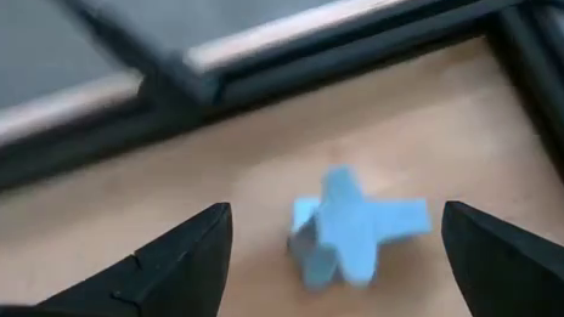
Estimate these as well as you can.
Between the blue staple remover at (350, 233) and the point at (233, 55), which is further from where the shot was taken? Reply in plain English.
Looks like the point at (233, 55).
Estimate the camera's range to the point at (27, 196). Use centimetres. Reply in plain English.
That's 19.3 cm.
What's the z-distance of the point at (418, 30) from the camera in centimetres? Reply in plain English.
16.3 cm from the camera.
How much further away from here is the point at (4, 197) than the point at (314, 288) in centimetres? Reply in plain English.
By about 3.2 cm.
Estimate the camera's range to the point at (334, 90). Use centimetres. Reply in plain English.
18.2 cm or so.
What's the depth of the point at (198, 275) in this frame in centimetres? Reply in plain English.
Its depth is about 8.3 cm.
